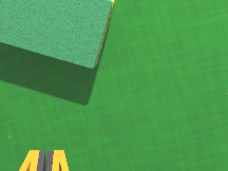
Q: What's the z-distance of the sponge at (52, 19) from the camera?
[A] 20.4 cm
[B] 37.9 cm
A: B
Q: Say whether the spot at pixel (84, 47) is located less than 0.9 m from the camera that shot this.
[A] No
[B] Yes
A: B
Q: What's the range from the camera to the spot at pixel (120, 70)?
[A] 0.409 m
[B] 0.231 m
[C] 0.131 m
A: A
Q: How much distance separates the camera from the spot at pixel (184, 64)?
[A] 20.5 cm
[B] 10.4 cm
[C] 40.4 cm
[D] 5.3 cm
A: C
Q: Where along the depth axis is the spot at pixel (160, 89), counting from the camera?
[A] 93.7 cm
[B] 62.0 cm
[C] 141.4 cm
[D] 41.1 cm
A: D
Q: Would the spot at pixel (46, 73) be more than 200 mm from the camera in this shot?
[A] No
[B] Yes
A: B
